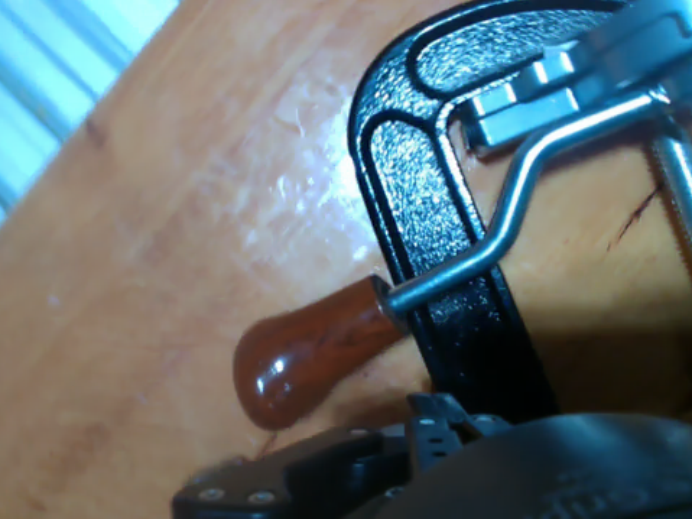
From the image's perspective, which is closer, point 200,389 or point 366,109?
point 366,109

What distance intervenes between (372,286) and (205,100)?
12.6 cm

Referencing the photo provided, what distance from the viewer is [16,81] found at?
1.057 feet

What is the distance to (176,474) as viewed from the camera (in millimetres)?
316

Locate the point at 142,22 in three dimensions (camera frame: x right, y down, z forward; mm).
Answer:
(-99, -115, 316)

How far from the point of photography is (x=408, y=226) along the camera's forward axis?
0.962 feet

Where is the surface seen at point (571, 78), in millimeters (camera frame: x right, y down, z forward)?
(84, -68, 250)

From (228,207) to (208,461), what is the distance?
12.4cm

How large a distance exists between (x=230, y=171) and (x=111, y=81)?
7.5 cm

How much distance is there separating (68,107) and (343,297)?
172mm

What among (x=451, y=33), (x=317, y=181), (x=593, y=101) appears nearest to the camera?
(x=593, y=101)

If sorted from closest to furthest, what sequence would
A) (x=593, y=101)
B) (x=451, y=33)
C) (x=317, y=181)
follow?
(x=593, y=101), (x=451, y=33), (x=317, y=181)

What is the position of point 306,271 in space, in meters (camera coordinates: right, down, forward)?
(-0.019, 0.005, 0.309)

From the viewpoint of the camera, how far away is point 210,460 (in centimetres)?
31.5

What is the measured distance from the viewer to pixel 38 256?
1.052ft

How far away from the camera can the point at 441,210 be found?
0.954 ft

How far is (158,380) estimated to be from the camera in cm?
31.7

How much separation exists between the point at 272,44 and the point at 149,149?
0.255 feet

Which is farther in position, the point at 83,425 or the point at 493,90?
the point at 83,425

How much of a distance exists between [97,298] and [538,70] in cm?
22.5

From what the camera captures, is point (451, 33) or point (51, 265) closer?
point (451, 33)

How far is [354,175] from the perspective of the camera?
306mm

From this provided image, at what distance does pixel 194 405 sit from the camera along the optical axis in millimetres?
315
